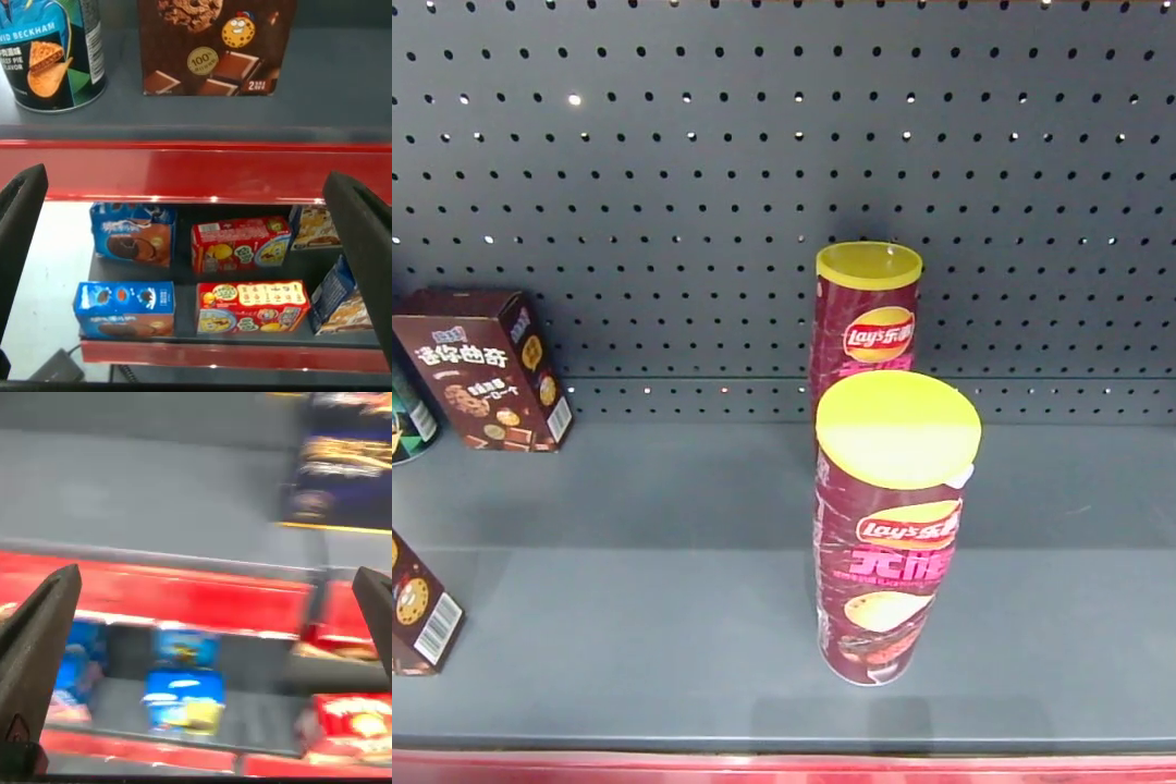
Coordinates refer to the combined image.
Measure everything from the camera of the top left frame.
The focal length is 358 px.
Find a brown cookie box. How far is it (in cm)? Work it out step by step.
Location: (214, 44)
Opposite edges: (141, 47), (285, 47)
Span in pixels = 285 - 141 = 144 px
Physical span ≈ 8.4 cm
Depth = focal length × physical span / span in pixels = 358 × 8.4 / 144 = 20.9 cm
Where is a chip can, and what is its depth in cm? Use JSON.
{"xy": [42, 49], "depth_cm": 19.8}
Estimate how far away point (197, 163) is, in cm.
21.3
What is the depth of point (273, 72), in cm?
21.8
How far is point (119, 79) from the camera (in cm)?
24.7
